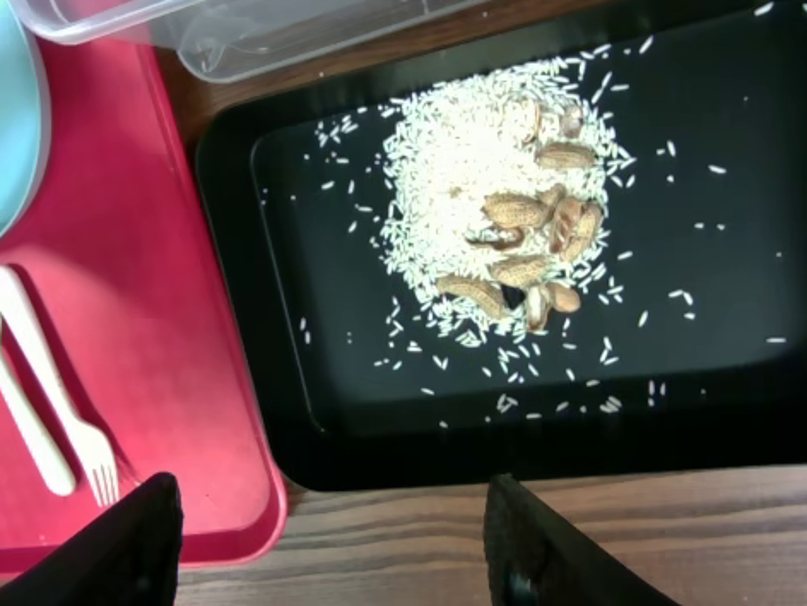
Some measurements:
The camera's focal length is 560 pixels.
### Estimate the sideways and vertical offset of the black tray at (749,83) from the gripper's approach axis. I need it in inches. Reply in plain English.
The sideways and vertical offset from the gripper's axis to the black tray at (749,83) is 6.6 in right and 2.3 in up.

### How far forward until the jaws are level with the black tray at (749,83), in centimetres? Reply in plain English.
The along-axis distance from the fingertips to the black tray at (749,83) works out to 16.6 cm.

